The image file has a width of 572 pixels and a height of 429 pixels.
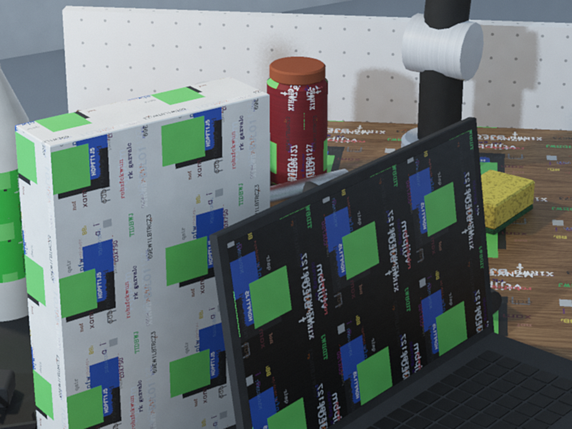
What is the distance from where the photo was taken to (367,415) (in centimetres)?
128.0

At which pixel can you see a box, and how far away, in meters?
(136, 253), 1.167 meters

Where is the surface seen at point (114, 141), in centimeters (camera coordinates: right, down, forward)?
(-12.5, -5.3, 112.2)

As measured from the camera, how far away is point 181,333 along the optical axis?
121.9cm

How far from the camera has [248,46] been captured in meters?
1.943

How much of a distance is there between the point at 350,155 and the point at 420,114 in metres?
0.110

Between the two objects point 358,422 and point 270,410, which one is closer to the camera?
point 270,410

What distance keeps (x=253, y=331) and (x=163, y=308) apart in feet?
0.265

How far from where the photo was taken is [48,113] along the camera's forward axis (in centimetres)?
415.5

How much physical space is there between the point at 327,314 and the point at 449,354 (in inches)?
7.15

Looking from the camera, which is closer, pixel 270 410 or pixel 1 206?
pixel 270 410

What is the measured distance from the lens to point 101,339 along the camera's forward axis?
1.174m

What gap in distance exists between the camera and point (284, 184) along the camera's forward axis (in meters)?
1.703

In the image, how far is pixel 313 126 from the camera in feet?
5.661

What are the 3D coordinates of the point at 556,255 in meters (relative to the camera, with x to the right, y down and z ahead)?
(0.280, 0.043, 1.596)

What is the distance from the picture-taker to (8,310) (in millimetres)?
1457

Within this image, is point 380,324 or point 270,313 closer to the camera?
point 270,313

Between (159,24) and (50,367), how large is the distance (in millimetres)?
843
